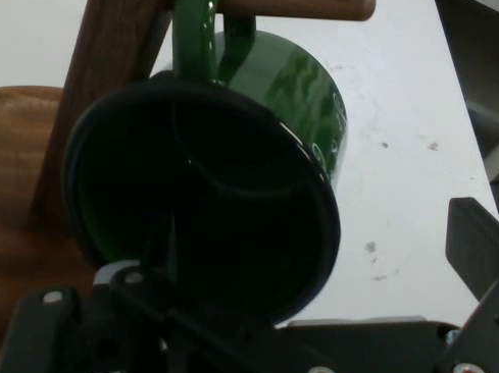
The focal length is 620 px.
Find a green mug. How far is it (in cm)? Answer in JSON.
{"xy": [201, 166], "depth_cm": 24.4}
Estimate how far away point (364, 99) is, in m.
0.465
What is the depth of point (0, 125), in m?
0.289
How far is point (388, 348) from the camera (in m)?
0.110
